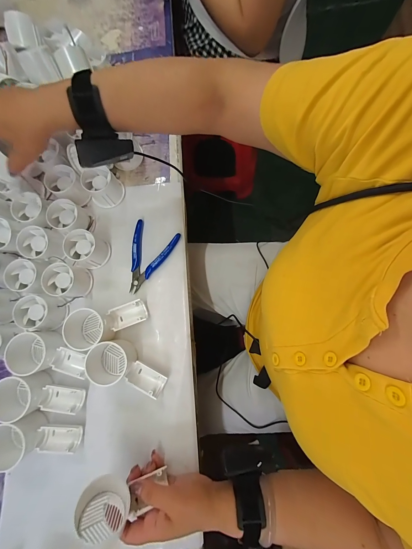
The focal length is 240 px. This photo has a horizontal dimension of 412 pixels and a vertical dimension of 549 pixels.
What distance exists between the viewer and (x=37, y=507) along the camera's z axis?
346 millimetres

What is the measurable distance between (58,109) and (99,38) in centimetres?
39.0

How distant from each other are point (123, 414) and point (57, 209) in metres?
0.343

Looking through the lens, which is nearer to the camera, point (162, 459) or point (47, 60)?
point (162, 459)

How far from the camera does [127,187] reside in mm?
436

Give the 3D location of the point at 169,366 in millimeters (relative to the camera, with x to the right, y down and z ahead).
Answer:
(-58, 146, 381)

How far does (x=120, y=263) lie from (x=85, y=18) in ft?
1.800

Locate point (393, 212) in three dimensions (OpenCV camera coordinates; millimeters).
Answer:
(132, -44, 168)

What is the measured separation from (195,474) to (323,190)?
1.316 feet

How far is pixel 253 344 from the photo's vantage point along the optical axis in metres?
0.402

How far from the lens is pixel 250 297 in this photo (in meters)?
0.522

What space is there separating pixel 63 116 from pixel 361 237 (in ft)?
1.119

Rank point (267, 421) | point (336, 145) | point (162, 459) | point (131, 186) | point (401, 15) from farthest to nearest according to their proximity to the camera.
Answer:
point (401, 15) → point (267, 421) → point (131, 186) → point (162, 459) → point (336, 145)

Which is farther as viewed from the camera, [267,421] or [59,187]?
[267,421]

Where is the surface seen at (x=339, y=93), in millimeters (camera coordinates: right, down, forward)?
(104, -141, 185)

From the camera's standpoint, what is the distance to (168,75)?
27.2 centimetres

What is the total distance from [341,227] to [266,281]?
0.343 feet

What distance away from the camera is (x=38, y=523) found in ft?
1.145

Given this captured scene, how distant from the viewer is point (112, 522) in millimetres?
295

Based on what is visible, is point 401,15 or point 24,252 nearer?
point 24,252

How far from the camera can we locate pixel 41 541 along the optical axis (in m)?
0.346

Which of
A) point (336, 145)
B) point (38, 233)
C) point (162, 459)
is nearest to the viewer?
point (336, 145)

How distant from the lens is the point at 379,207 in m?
0.178
